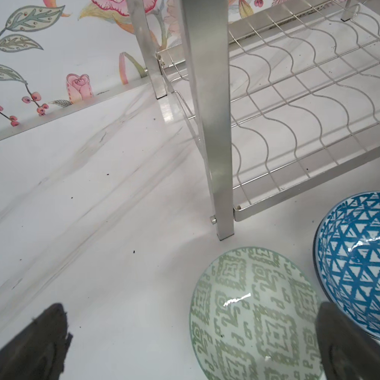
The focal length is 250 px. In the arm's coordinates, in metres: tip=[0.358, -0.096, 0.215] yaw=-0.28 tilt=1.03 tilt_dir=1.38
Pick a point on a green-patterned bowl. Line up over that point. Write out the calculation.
Green-patterned bowl: pixel (256, 329)
Where the gripper would land: (218, 333)
Gap right in the picture ≈ 0.040 m
Gap up in the picture ≈ 0.003 m
Picture right, in the arm's axes = (cos(yaw), sin(yaw)) = (cos(-0.28), sin(-0.28)) = (0.961, -0.276)
Picture up, in the arm's axes = (-sin(yaw), cos(yaw)) = (0.276, 0.961)
Move = gap right × picture right + gap up × picture up = 0.040 × (0.961, -0.276) + 0.003 × (0.276, 0.961) = (0.039, -0.008) m
Target = tip + move = (0.358, -0.096) + (0.039, -0.008) = (0.397, -0.104) m
Length of the move = √(0.039² + (-0.008)²) = 0.040 m
Lined up before moving (within 0.02 m)? 0.040 ≥ 0.02, so no
